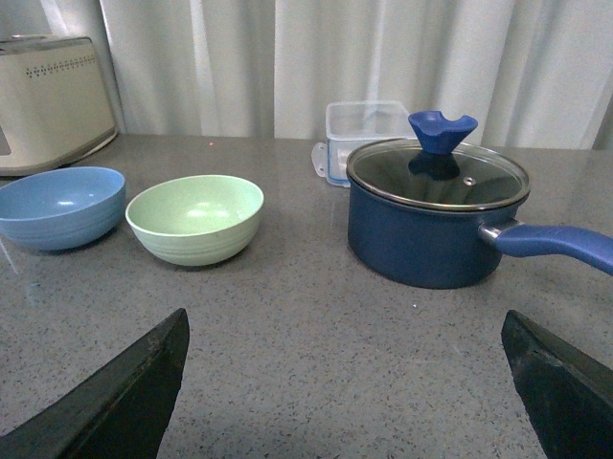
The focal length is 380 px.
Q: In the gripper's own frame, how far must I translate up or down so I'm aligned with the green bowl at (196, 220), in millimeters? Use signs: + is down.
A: 132
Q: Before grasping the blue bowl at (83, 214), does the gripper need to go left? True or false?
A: true
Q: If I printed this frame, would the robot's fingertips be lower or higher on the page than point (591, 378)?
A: higher
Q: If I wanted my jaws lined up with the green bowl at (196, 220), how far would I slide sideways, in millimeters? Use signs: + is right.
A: -133
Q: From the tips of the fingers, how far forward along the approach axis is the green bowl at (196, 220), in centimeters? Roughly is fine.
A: 30
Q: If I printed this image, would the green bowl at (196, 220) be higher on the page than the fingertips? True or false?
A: true
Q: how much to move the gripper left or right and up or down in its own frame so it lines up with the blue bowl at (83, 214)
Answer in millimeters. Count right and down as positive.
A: -225, 98
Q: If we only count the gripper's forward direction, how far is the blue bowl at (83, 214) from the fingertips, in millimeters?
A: 251
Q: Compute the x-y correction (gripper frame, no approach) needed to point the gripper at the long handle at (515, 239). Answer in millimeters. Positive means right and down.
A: 145, 73
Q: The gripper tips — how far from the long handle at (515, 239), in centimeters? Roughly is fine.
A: 23
